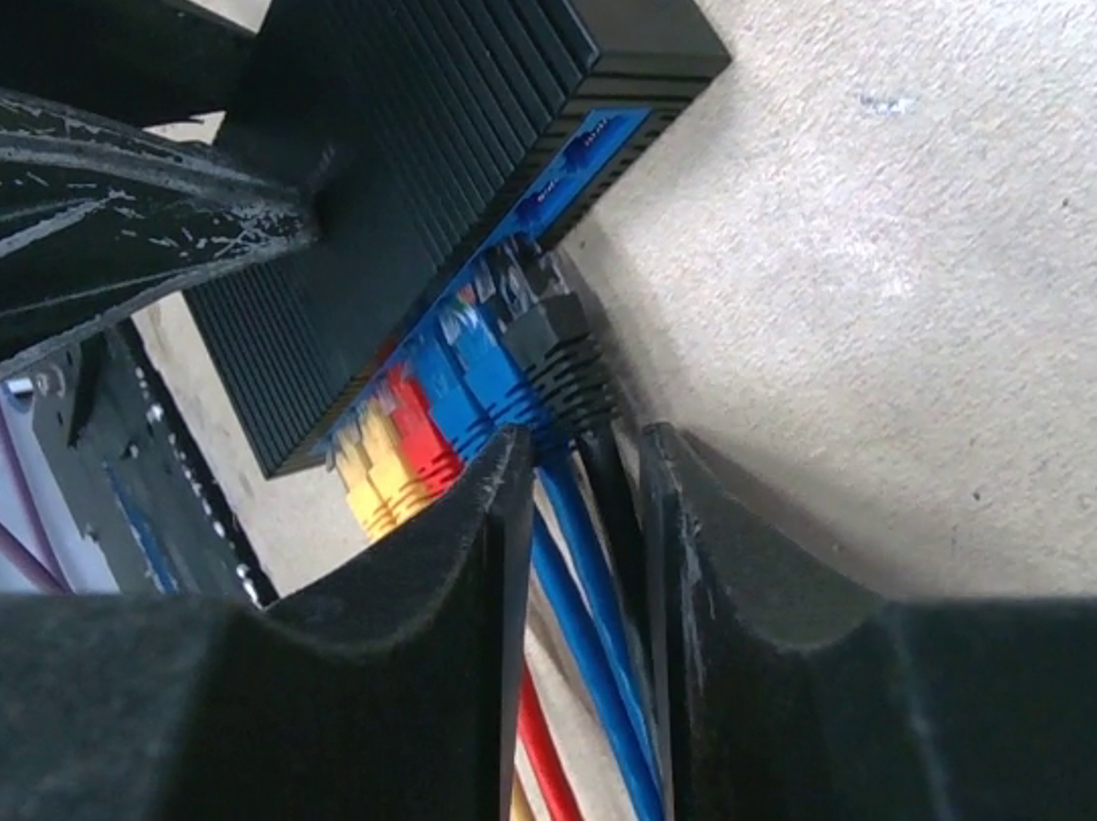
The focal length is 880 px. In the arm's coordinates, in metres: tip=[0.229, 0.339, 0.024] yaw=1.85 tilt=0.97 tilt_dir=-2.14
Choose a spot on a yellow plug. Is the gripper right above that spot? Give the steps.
Yellow plug: pixel (397, 482)
Where the gripper would land: (589, 501)
Error right in the picture ≈ -0.053 m
Error up in the picture ≈ -0.008 m (measured parallel to the ground, though from here the point appears above the landing spot)
Picture right, in the arm's axes = (cos(yaw), sin(yaw)) = (cos(1.85), sin(1.85)) = (-0.276, 0.961)
Picture up, in the arm's axes = (-sin(yaw), cos(yaw)) = (-0.961, -0.276)
Move = error right · picture right + error up · picture up = -0.053 · (-0.276, 0.961) + (-0.008) · (-0.961, -0.276) = (0.022, -0.049) m
Goal = tip + move = (0.229, 0.339) + (0.022, -0.049) = (0.251, 0.290) m
Distance to move = √(0.022² + (-0.049)²) = 0.054 m
Lined up (within 0.02 m)? 0.054 ≥ 0.02, so no
